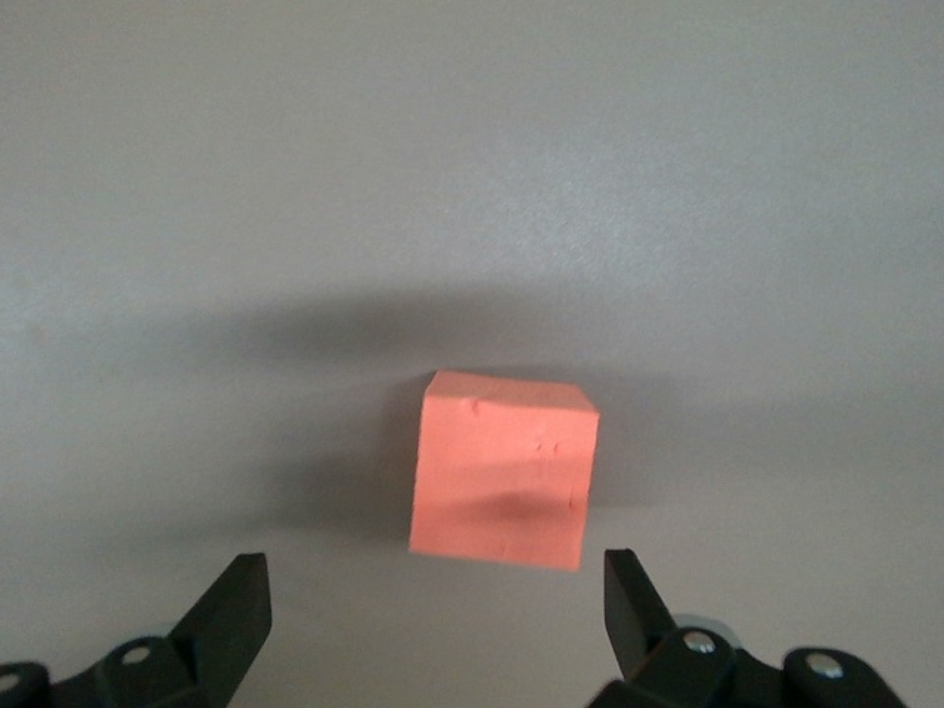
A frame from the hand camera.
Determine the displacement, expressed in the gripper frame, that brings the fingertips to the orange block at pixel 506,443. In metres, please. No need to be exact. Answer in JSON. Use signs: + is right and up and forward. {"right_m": 0.02, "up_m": 0.02, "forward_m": 0.04}
